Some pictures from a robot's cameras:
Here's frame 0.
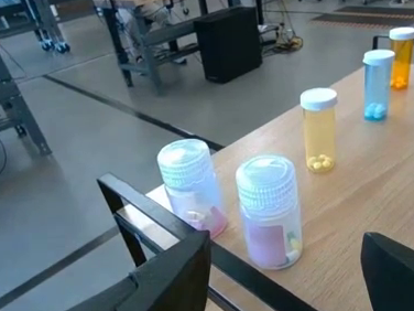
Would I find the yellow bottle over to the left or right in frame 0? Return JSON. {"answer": "right"}
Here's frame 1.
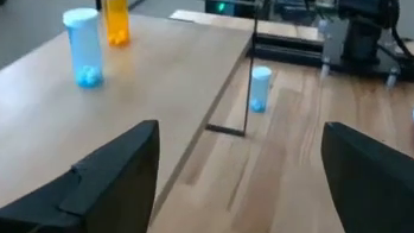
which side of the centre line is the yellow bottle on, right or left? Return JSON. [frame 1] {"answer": "left"}
